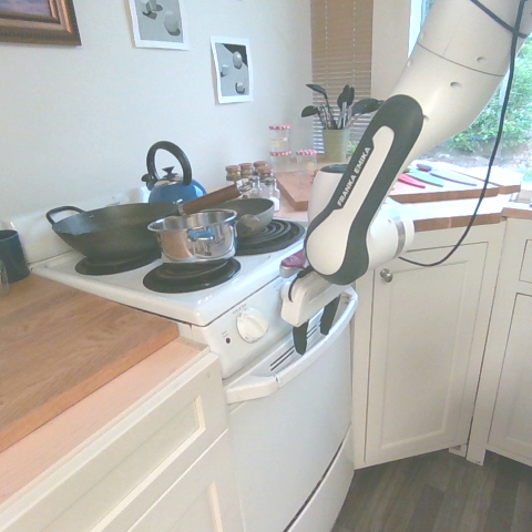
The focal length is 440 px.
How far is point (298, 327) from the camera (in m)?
0.781
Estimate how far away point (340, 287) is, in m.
0.822
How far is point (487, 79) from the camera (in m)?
0.488
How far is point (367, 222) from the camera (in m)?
0.553
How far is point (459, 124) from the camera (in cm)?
51.9
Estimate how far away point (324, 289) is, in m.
0.766
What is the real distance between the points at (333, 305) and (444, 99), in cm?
44.8
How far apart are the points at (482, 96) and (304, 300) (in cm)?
38.2
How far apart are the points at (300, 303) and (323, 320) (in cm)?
18.0
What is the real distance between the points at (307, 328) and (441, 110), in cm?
43.0
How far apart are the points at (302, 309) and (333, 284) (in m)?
0.099
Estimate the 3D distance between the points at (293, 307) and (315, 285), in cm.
5.3
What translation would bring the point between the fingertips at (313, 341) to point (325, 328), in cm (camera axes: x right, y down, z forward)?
2.6, -2.3, 2.3
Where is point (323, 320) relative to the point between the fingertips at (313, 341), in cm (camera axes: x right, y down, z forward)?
2.1, -3.9, 1.9
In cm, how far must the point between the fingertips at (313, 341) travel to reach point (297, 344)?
5.6
